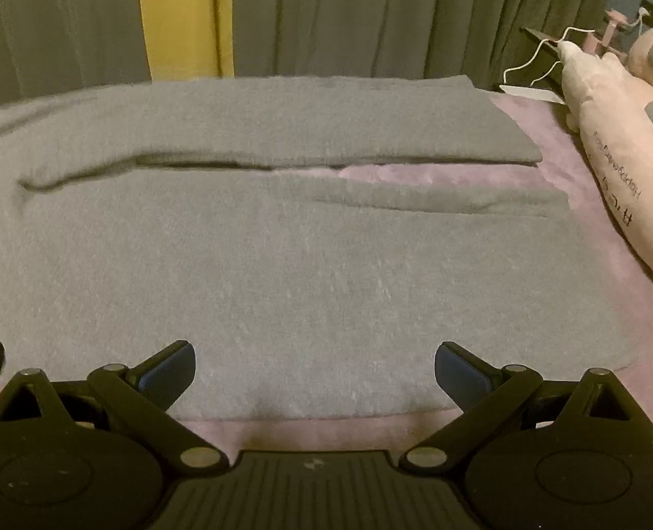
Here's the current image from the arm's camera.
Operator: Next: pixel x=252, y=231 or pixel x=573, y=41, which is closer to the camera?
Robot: pixel x=252, y=231
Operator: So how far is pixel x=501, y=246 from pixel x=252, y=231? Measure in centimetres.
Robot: 28.0 centimeters
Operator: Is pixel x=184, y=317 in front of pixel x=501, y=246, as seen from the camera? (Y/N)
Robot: Y
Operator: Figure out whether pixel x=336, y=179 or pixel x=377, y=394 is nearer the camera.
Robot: pixel x=377, y=394
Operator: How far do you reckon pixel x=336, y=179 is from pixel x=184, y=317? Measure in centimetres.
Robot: 23.1 centimeters
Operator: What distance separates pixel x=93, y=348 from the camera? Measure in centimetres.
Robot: 28.8 centimeters
